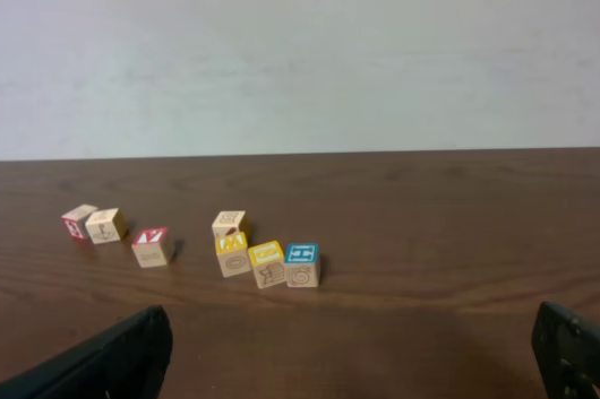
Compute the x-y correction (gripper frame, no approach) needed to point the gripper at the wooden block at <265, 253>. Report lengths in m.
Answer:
The in-plane displacement from the gripper axis to the wooden block at <265, 253> amounts to 0.076 meters left and 0.116 meters down.
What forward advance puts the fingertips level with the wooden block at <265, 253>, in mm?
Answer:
The gripper's remaining advance to be level with the wooden block at <265, 253> is 222 millimeters.
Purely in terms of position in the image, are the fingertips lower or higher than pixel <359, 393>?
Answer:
The fingertips are higher in the image.
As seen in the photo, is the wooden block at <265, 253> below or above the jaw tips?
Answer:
In the photo, the wooden block at <265, 253> is above the jaw tips.
